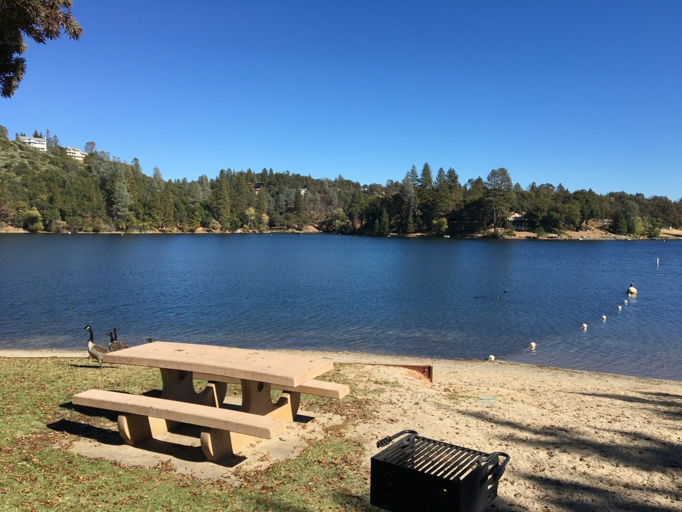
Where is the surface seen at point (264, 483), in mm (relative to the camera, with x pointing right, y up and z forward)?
(-868, -2562, 5070)

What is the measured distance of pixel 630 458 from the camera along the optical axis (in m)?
6.26

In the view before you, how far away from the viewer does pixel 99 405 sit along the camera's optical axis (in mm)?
5953

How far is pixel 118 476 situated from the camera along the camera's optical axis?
5105mm

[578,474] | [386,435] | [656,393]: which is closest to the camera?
[578,474]

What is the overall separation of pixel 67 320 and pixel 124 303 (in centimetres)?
518

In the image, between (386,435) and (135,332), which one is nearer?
(386,435)

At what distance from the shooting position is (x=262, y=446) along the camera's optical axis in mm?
6223

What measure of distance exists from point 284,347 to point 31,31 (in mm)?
14130

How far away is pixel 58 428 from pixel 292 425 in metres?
3.39

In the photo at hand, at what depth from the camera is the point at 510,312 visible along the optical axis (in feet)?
91.0

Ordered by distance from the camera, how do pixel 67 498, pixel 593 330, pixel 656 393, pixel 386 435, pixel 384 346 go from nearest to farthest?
pixel 67 498
pixel 386 435
pixel 656 393
pixel 384 346
pixel 593 330

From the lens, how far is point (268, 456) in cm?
588

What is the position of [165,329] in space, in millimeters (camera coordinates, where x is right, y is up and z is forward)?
(-8514, -3541, 21750)

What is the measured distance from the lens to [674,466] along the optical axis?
19.8 feet

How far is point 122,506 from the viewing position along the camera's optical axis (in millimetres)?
4422

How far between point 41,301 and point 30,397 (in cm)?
2358

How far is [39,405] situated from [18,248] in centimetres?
7132

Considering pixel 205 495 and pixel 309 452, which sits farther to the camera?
pixel 309 452

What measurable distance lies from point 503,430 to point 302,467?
137 inches

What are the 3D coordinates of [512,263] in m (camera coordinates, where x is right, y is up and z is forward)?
(22.56, -0.96, 59.06)

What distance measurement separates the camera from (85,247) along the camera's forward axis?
232 ft

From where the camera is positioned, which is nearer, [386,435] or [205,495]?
[205,495]
